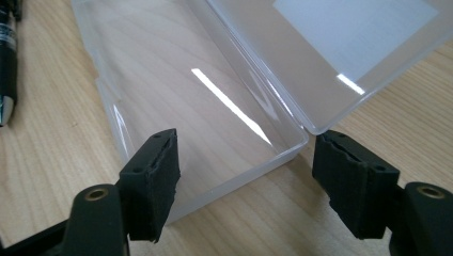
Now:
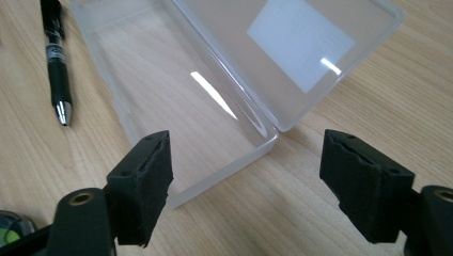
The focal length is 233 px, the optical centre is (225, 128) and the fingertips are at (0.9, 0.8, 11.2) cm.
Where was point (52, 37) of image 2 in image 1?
[3, 17]
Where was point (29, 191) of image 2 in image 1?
out of view
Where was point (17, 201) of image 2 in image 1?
out of view
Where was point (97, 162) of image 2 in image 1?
[38, 176]
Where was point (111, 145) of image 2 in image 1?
[59, 154]
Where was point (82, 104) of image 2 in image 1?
[30, 99]
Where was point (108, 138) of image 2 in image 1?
[57, 144]
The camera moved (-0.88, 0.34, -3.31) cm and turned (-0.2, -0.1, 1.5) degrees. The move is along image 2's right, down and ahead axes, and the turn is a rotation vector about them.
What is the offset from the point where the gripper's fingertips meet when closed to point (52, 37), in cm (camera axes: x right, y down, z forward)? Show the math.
In image 1: (3, 17)
Lens distortion: small
Without the rotation = (3, 17) rotated by (0.2, 0.1, -1.5) degrees = (1, 22)
Shift in x = 1 − 52 = -51 px
Pixels from centre = 1 − 225 = -224 px
Depth = (focal length × move right − pixels from centre × move ahead) / shift = (233 × (-0.88) − (-224) × (-3.31)) / (-51) = (-205.04 − 741.44) / (-51) = -946.48 / (-51) = 18.6 cm
Right of the camera ≈ -14.0 cm
Down from the camera ≈ -7.3 cm
From the fingertips = (right, down, depth) − fingertips = (-14.0, -7.3, 18.6) − (0.9, 0.8, 11.2) = (-14.9, -8.1, 7.4) cm
Is that point where the fingertips would close? no
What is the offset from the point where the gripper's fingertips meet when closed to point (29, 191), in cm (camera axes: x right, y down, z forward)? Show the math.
In image 1: out of view, so can't triangulate
Estimated depth ≈ 13.5 cm
Right of the camera ≈ -11.5 cm
Down from the camera ≈ 3.7 cm
From the fingertips = (right, down, depth) − fingertips = (-11.5, 3.7, 13.5) − (0.9, 0.8, 11.2) = (-12.4, 2.9, 2.3) cm
Is that point where the fingertips would close? no
